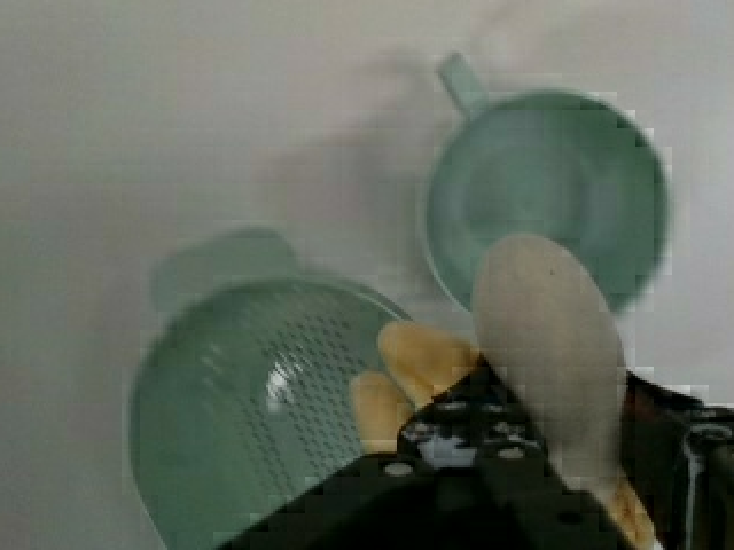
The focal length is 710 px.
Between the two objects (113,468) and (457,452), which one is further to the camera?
(113,468)

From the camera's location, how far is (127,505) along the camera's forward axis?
1.343 feet

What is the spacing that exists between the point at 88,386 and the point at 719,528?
37.2cm

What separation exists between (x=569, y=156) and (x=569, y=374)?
0.933 feet

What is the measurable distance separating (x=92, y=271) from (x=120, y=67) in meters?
0.128

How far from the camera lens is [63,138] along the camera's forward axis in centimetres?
44.5

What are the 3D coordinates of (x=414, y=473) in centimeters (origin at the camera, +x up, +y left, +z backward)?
(-3.0, -0.7, -10.7)

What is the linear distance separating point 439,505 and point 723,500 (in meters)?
0.047

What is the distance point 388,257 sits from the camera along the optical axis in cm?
41.7

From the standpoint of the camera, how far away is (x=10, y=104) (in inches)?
17.69

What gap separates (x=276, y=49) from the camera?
0.442m

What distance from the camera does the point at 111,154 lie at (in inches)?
17.39

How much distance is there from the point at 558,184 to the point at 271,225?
172 millimetres

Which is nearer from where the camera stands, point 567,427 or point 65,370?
point 567,427

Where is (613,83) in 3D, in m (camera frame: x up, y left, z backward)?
(0.117, -0.151, -0.424)

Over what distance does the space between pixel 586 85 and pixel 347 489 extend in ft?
1.243

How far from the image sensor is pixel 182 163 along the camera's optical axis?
43.8 centimetres

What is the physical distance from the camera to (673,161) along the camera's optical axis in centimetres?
41.5

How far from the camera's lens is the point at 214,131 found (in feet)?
1.441

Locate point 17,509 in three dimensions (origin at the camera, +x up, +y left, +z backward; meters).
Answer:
(-0.130, 0.193, -0.408)
